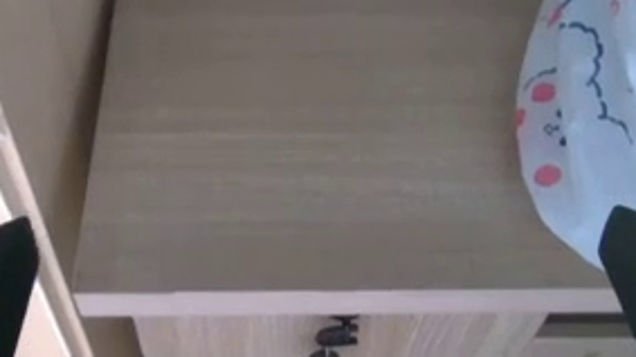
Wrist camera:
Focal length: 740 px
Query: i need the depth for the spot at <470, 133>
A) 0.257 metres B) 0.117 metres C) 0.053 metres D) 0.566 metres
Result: D) 0.566 metres
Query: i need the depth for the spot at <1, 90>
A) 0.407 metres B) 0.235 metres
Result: A) 0.407 metres
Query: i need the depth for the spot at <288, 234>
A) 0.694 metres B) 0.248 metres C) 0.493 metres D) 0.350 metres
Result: C) 0.493 metres
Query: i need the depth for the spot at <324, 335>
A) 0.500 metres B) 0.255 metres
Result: A) 0.500 metres
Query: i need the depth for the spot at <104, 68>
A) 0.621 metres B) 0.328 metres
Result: A) 0.621 metres
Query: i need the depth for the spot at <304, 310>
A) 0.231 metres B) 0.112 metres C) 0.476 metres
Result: C) 0.476 metres
